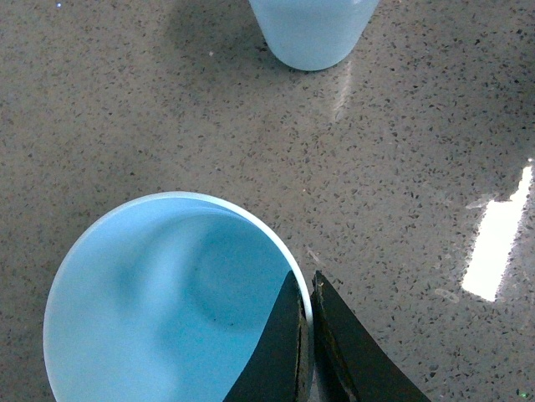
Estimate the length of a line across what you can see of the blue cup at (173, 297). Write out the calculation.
Actual span ≈ 7.2 cm
Edge pixels: (48, 297), (308, 297)
Span in the image = 308 − 48 = 260 px
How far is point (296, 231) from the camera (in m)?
0.191
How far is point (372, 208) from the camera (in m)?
0.187
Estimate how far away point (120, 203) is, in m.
0.204
